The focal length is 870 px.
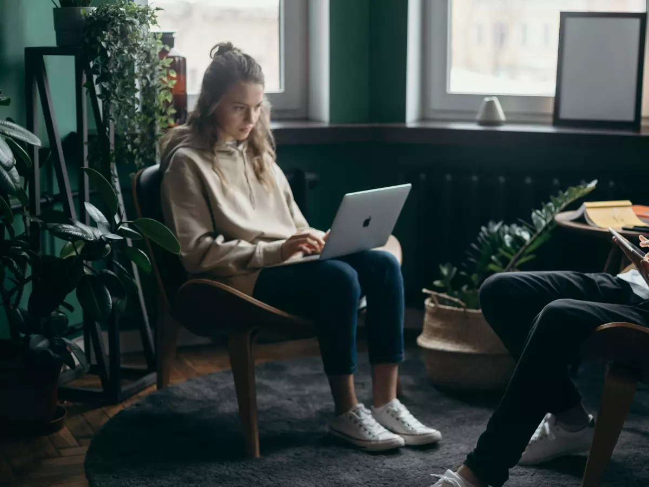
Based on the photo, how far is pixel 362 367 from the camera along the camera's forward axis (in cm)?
307

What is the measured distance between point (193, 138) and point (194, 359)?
1.02 meters

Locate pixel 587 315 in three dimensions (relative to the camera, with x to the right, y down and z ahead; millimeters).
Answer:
(591, 161, 1943)

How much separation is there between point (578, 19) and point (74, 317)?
212 centimetres

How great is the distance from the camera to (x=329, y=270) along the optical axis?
2.36 m

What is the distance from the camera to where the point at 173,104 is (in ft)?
9.68

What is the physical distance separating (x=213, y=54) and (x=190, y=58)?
0.83 m

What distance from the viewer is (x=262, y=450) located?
7.85 feet

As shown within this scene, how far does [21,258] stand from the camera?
2342 mm

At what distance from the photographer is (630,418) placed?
8.57 ft

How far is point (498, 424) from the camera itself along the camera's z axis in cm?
193

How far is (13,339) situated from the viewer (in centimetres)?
251

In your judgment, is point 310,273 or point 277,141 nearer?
point 310,273

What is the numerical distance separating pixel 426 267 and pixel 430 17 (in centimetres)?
100

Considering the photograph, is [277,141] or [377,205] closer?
[377,205]

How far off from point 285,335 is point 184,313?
0.28 meters

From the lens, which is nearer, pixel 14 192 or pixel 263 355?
pixel 14 192

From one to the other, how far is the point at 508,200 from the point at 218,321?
4.51ft

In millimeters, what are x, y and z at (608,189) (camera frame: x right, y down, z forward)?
(996, -191, 3041)

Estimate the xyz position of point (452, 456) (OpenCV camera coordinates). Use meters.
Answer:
(0.35, 0.58, 2.34)

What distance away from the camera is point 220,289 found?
7.48 feet
